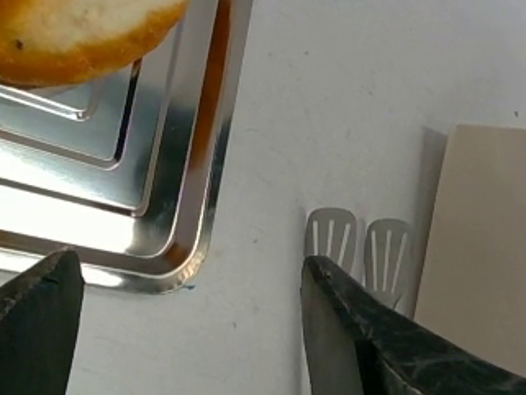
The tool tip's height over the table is 19.6 centimeters.
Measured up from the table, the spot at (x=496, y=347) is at 7.6 centimeters.
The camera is 31.9 centimeters above the table.
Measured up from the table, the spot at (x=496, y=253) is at 6.9 centimeters.
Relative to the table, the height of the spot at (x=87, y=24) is 5.1 centimeters.
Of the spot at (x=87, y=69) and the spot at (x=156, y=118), the spot at (x=156, y=118) is lower.
